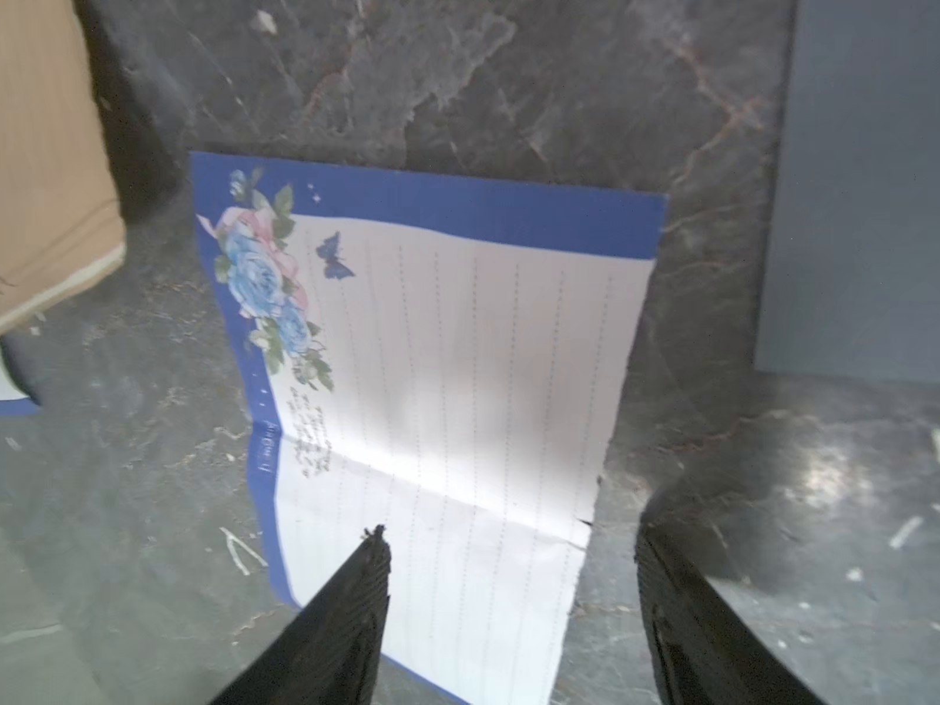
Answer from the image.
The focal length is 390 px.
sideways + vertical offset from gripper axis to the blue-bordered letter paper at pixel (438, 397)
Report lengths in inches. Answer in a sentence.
To center the blue-bordered letter paper at pixel (438, 397) on the tool axis, the gripper moves 0.8in to the left and 1.1in up.
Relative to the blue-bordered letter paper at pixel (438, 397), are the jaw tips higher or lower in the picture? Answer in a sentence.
The jaw tips are lower in the picture.
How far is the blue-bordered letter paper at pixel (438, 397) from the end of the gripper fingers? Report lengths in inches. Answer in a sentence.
Right now, the blue-bordered letter paper at pixel (438, 397) is 1.6in from the gripper tips.
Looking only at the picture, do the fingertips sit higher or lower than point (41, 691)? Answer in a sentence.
The fingertips are higher in the picture.
